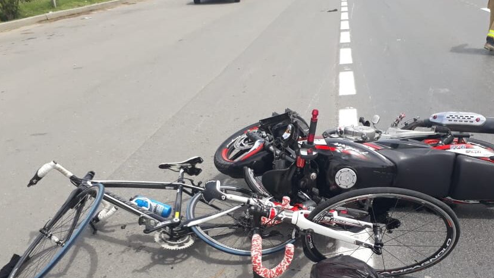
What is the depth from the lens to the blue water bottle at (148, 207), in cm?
319.7
